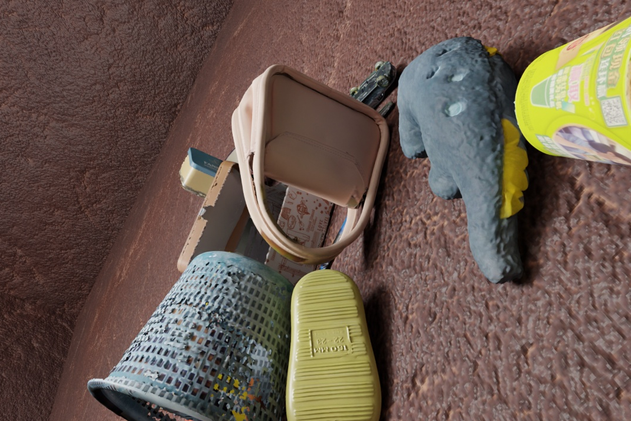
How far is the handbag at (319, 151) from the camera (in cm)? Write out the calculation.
Opposite edges: (301, 73), (301, 264)
Physical size ≈ 23.4 cm
Size in pixels = 264 - 73 = 191 px
Focal length ≈ 540 px
Depth = focal length · physical size / size in pixels = 540 · 23.4 / 191 = 66.2 cm
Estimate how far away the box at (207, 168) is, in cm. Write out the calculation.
Opposite edges: (183, 161), (236, 161)
Physical size ≈ 10.2 cm
Size in pixels = 236 - 183 = 53 px
Depth = focal length · physical size / size in pixels = 540 · 10.2 / 53 = 103.9 cm
